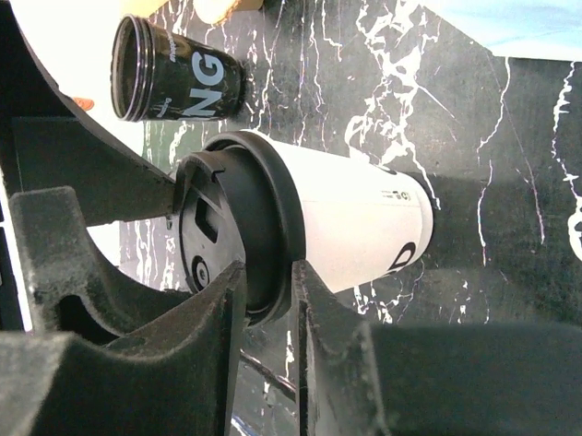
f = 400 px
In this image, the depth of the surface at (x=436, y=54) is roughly 22.6 cm.
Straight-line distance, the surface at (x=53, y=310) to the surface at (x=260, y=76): 33.2 cm.
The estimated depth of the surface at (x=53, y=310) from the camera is 6.5 cm.
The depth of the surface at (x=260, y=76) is 36.4 cm.
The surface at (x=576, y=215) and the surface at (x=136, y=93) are 30.6 cm apart.
